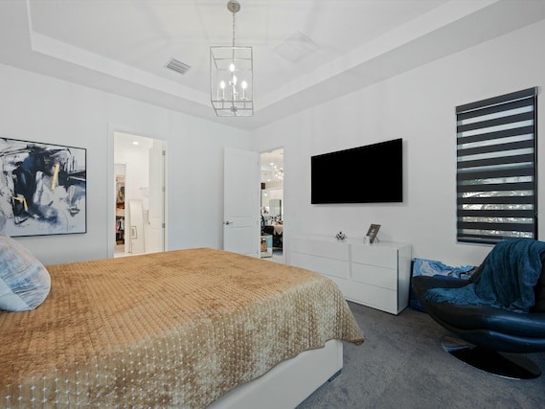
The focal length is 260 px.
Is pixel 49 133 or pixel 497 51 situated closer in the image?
pixel 497 51

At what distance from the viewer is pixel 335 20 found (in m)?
2.49

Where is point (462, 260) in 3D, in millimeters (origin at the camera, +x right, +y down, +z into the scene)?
(1946, 571, 2716)

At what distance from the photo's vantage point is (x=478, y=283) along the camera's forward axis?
87.1 inches

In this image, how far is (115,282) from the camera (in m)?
1.63

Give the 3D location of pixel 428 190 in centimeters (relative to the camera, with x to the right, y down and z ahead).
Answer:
(175, -16, 296)

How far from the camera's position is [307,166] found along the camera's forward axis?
4263mm

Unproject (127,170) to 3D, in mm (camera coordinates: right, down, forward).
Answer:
(-3733, -889, 6621)

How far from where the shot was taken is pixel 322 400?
1.56m

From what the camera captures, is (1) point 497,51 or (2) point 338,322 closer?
(2) point 338,322

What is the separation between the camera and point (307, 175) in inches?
168

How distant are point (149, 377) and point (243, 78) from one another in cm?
354

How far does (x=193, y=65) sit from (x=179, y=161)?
1.54m

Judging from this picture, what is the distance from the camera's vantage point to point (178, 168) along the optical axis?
4.23 metres

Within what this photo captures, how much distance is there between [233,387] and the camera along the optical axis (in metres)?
1.13

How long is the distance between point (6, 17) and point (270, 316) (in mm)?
3164

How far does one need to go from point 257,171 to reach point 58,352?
4.45 metres

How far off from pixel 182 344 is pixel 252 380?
1.48 ft

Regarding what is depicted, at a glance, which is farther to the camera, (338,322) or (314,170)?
(314,170)

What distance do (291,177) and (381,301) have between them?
2386mm

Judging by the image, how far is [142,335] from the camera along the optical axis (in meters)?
0.96

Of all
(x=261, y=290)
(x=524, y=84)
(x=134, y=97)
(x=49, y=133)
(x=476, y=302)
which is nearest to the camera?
(x=261, y=290)

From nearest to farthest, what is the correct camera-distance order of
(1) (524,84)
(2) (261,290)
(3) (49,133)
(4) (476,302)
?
(2) (261,290) < (4) (476,302) < (1) (524,84) < (3) (49,133)
